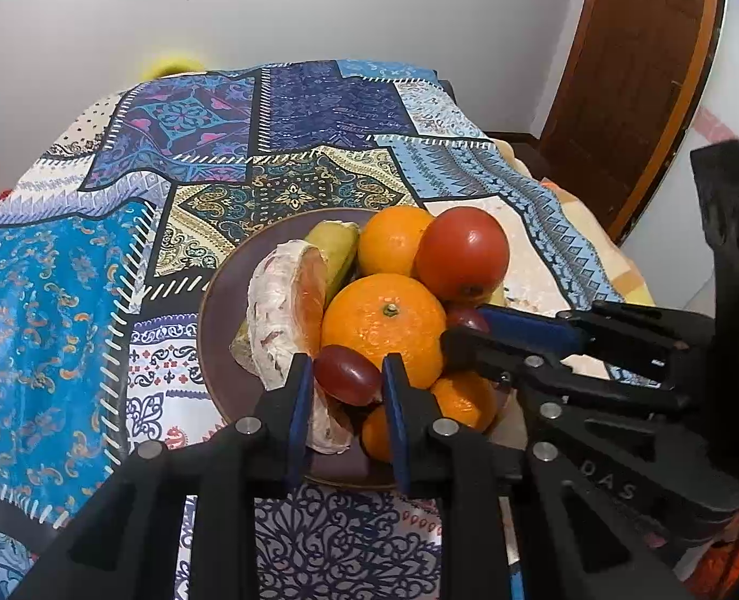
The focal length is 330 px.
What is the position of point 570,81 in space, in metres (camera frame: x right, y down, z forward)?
(1.268, -1.305, 1.423)

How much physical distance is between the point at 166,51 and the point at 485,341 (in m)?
1.278

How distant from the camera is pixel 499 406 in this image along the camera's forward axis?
17.2cm

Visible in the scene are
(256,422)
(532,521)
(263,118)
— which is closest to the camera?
(532,521)

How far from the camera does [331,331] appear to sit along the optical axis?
15.4cm

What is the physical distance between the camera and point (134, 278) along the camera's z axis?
19.4 cm

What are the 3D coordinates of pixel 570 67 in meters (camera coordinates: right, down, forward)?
(1.264, -1.384, 1.371)

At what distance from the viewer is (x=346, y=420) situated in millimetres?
151

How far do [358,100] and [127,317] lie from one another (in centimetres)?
40.2

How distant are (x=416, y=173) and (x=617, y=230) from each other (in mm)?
1177

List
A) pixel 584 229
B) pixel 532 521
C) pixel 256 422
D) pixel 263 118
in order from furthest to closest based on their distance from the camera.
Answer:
1. pixel 263 118
2. pixel 584 229
3. pixel 256 422
4. pixel 532 521

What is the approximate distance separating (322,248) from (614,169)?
2.034 metres

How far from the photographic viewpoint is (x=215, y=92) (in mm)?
373

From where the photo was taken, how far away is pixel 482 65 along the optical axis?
4.356 ft

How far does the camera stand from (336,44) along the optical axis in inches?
39.61

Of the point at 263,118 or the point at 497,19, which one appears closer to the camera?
the point at 263,118

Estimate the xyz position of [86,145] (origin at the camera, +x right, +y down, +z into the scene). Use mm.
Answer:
(-340, -183, 257)

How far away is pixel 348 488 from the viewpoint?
0.147 meters

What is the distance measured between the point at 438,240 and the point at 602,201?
202.3 cm

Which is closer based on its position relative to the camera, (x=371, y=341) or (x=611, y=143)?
(x=371, y=341)

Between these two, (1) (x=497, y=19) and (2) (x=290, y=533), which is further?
(1) (x=497, y=19)

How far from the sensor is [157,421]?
0.142 meters

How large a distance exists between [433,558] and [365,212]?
0.232 metres
